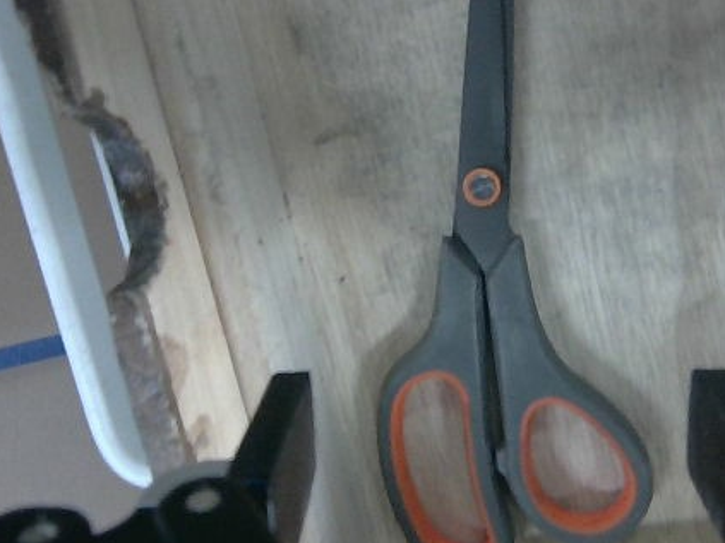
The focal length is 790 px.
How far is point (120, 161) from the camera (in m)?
0.18
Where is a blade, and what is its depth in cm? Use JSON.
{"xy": [487, 83], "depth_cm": 21.6}
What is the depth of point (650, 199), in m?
0.22
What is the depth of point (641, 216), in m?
0.22
